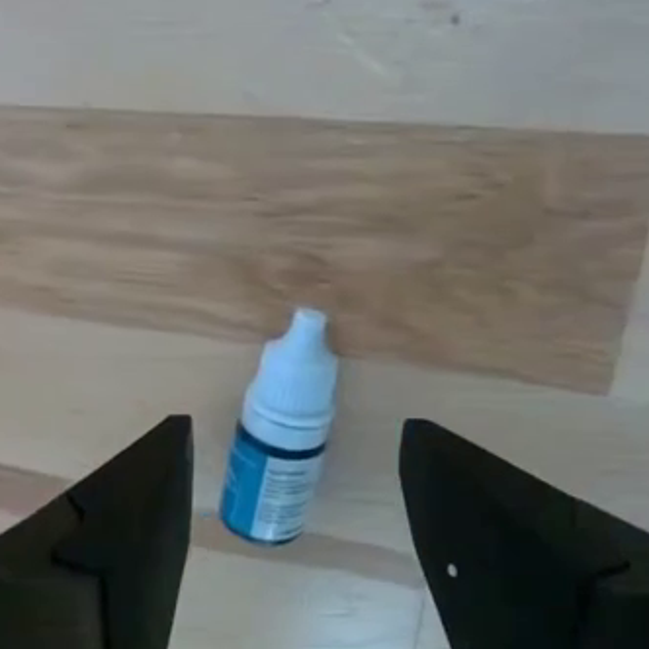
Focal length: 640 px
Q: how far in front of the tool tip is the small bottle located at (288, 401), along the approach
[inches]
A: Around 0.5 in forward.
